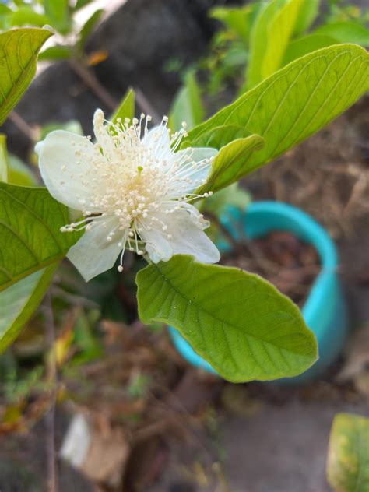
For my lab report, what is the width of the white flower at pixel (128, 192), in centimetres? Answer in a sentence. I'd put it at 4.3 cm.
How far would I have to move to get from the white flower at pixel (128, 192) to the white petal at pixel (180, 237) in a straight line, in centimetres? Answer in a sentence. It's about 1.6 cm.
